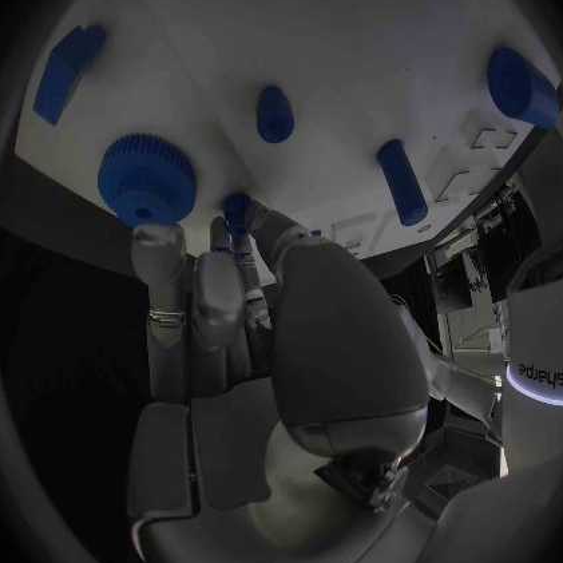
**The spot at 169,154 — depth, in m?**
About 0.072 m

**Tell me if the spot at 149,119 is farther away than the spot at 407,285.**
No

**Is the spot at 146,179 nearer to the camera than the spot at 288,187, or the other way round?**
The spot at 146,179

